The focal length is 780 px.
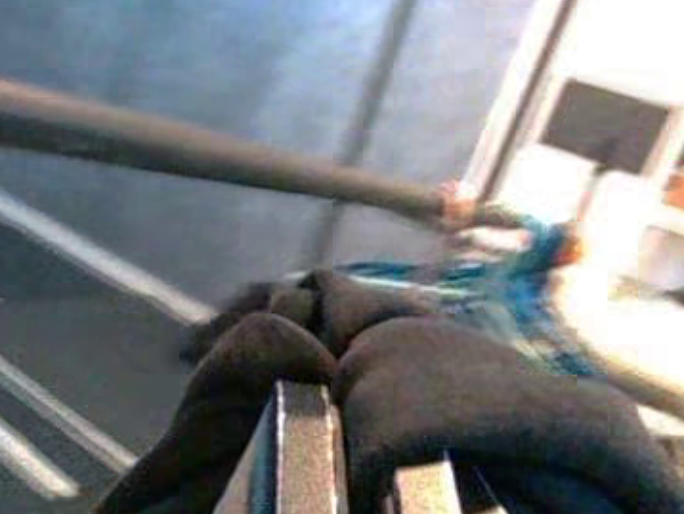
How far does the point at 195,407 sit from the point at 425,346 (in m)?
0.039

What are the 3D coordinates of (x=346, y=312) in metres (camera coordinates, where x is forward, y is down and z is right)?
(0.126, 0.009, 0.001)

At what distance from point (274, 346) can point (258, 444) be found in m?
0.030

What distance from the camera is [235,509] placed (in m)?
0.075

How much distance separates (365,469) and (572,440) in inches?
1.01

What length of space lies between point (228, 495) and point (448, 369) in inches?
1.30

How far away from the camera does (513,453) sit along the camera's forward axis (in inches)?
3.53

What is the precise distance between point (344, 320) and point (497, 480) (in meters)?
0.041

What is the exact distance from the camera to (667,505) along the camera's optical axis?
3.65 inches

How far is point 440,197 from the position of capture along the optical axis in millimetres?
580

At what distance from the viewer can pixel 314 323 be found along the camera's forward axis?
132 mm

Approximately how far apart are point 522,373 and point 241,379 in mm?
40

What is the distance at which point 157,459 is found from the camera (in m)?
0.121

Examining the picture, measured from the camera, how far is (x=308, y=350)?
10.8 centimetres

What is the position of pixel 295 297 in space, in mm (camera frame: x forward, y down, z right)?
(137, 7, -8)

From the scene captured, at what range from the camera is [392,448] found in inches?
3.27

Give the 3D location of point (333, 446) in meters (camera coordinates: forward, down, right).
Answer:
(0.081, 0.020, -0.001)

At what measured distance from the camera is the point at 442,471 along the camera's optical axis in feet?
0.263
